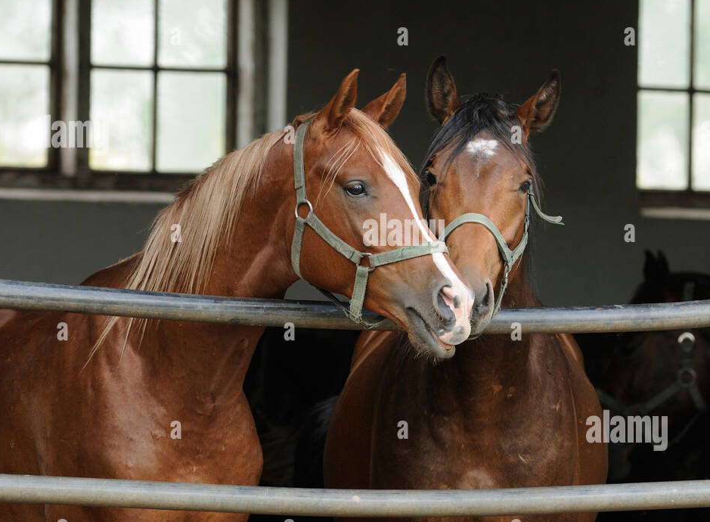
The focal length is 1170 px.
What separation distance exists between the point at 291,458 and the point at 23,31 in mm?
2276

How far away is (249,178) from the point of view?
105 inches

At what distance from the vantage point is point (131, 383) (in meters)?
2.70

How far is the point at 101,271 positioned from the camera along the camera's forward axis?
324 centimetres

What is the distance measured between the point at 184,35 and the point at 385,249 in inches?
131

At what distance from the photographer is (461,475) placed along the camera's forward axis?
286 cm

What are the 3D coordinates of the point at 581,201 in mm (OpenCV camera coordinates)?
(1088, -285, 5555)

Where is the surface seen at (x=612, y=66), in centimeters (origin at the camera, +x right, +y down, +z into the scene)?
(123, -93, 555)

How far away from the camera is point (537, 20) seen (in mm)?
5477

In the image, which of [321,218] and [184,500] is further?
[321,218]

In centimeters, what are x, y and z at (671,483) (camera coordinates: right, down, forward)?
(59, 42, 216)

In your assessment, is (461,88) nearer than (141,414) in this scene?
No

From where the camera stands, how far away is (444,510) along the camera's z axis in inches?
85.3

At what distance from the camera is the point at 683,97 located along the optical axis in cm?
581

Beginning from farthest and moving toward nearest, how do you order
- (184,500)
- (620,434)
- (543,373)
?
(620,434) > (543,373) > (184,500)

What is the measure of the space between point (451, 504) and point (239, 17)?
3.78 meters

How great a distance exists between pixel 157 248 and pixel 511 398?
948mm

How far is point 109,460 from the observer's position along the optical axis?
2636mm

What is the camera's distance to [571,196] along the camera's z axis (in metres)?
5.55

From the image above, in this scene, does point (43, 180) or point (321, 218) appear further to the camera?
point (43, 180)

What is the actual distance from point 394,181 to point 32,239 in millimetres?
3212

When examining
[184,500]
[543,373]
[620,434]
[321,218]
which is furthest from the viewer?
[620,434]

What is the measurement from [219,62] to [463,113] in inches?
106
